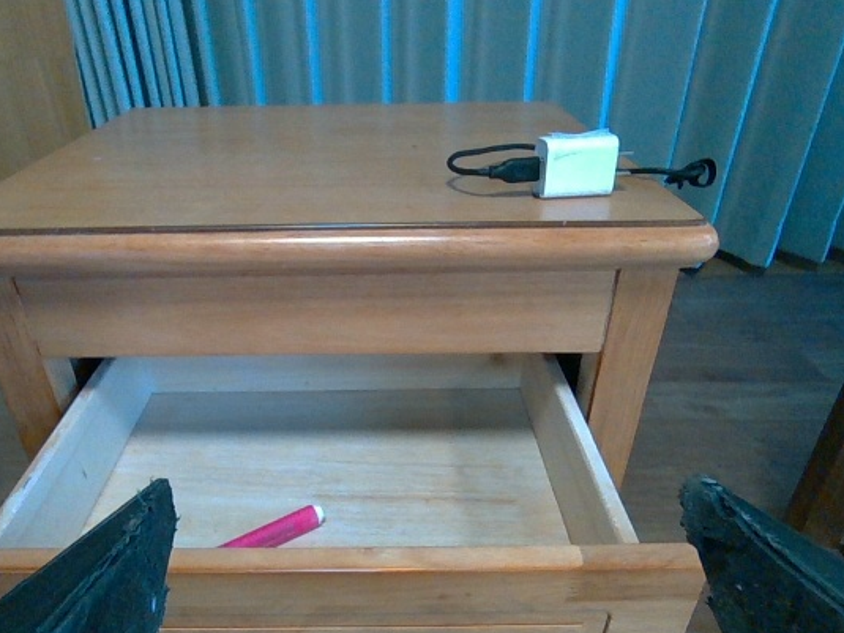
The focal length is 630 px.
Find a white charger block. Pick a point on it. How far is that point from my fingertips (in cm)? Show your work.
Where the fingertips would meet: at (419, 496), depth ≈ 10.0 cm
White charger block: at (578, 161), depth ≈ 40.2 cm
Forward = object depth − fingertip depth = 40.2 − 10.0 = 30.2 cm
Right of the fingertips ≈ 12.6 cm
Down from the fingertips ≈ -14.7 cm
Total distance = √(forward² + right² + down²) = √(30.2² + 12.6² + (-14.7)²) = 35.9 cm
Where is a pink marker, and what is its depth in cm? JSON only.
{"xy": [283, 529], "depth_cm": 42.0}
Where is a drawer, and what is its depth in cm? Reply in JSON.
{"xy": [475, 583], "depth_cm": 28.0}
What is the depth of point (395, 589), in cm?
28.1
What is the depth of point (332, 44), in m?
1.364
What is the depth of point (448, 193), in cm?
42.7
